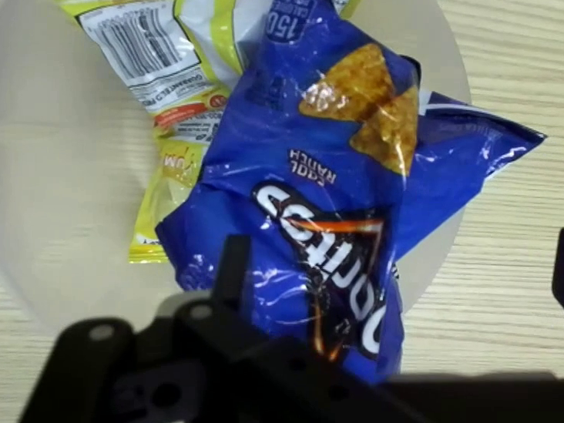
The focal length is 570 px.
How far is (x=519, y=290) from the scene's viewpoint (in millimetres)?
361

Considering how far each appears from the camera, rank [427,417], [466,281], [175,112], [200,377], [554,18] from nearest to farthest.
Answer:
[427,417], [200,377], [175,112], [554,18], [466,281]

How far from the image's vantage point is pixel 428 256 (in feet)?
0.793

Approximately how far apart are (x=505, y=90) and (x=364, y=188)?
0.181 m

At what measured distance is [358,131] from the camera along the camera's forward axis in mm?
188

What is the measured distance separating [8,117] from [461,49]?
233 mm

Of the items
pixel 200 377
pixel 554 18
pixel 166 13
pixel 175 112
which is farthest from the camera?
pixel 554 18

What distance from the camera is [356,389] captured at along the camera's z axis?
0.087 meters

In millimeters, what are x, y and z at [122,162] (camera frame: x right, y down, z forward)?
(-83, -26, 297)

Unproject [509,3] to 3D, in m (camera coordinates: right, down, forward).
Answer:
(0.127, -0.117, 0.310)

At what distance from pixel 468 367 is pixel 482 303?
0.046 metres

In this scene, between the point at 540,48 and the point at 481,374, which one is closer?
the point at 540,48

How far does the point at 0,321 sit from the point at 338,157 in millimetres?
226

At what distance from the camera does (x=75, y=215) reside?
280 mm

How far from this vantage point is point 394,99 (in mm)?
184

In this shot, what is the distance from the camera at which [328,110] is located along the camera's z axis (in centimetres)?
19.0

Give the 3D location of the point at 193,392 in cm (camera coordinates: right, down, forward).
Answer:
(-1.8, 3.8, 11.9)

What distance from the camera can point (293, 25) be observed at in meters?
0.192

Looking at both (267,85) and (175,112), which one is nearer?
(267,85)

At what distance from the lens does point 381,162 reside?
0.184m

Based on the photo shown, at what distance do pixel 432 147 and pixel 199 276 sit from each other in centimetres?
9.0

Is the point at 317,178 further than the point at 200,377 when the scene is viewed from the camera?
Yes

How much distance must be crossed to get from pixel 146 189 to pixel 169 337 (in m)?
0.196
